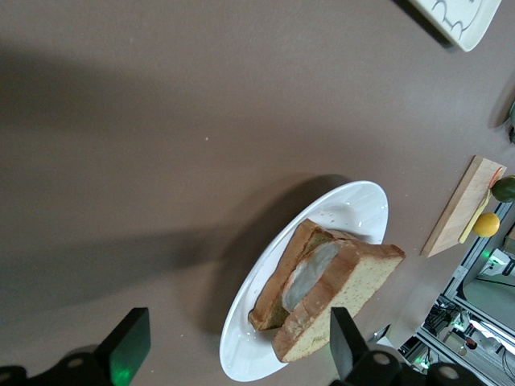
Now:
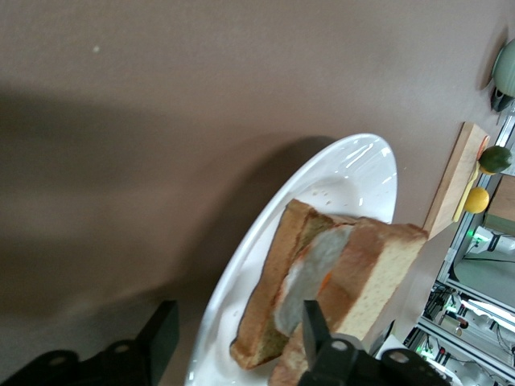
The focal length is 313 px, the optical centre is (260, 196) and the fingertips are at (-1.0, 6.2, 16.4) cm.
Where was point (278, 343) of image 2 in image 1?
[282, 317]
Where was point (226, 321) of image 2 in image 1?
[249, 296]
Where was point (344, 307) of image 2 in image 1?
[329, 296]
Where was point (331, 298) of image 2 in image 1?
[321, 289]
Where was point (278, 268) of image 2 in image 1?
[289, 264]
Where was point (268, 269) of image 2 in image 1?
[282, 264]
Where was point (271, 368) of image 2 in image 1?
[275, 332]
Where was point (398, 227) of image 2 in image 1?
[377, 248]
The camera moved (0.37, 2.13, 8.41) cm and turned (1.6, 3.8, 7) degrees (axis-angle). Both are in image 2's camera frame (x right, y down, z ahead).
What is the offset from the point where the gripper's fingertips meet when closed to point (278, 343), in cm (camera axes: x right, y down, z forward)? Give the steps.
Same point in image 1: (282, 317)
Lens distortion: small
With the camera's turn undone = (282, 317) rotated by (-1.6, -3.8, -7) degrees = (277, 324)
Shift in y = 324 - 343 = -19 px
Pixels from centre = 324 - 196 = 128 px
Depth = (focal length * move down - pixels from centre * move ahead) / shift = (313 * 2.13 - 128 * 8.41) / (-19) = (666.69 - 1076.48) / (-19) = -409.79 / (-19) = 21.6 cm
Right of the camera = (x - centre x) * depth / focal length = (278 - 260) * 21.6 / 313 = 1.2 cm
Down from the camera = (y - centre y) * depth / focal length = (343 - 196) * 21.6 / 313 = 10.1 cm
From the fingertips = (right, down, depth) - fingertips = (1.2, 10.1, 21.6) - (-1.0, 6.2, 16.4) = (2.2, 3.9, 5.2) cm
Between the fingers? no
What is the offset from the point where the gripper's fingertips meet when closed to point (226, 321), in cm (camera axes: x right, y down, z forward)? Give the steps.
Same point in image 1: (249, 296)
Lens distortion: small
With the camera's turn undone = (249, 296) rotated by (-1.6, -3.8, -7) degrees = (241, 308)
Shift in x = 241 - 226 = 15 px
Pixels from centre = 241 - 260 = -19 px
Depth = (focal length * move right - pixels from centre * move ahead) / shift = (313 * 0.37 - (-19) * 8.41) / 15 = (115.81 - (-159.79)) / 15 = 275.6 / 15 = 18.4 cm
Right of the camera = (x - centre x) * depth / focal length = (226 - 260) * 18.4 / 313 = -2.0 cm
Down from the camera = (y - centre y) * depth / focal length = (321 - 196) * 18.4 / 313 = 7.3 cm
From the fingertips = (right, down, depth) - fingertips = (-2.0, 7.3, 18.4) - (-1.0, 6.2, 16.4) = (-1.0, 1.1, 2.0) cm
Between the fingers? no
